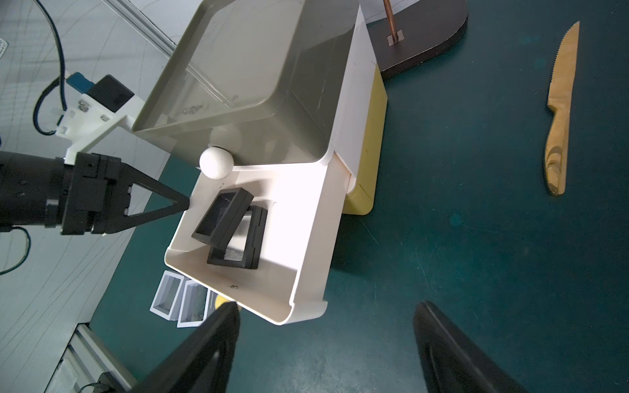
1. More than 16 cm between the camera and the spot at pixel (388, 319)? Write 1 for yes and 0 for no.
1
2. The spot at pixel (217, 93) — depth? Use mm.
Looks like 186 mm.
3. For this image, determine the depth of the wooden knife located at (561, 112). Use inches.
It's about 9.8 in away.
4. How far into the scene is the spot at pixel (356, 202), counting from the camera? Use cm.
The spot at pixel (356, 202) sits about 27.2 cm away.
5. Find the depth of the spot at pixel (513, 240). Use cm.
Somewhere near 22.9 cm.
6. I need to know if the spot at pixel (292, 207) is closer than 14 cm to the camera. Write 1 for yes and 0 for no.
0
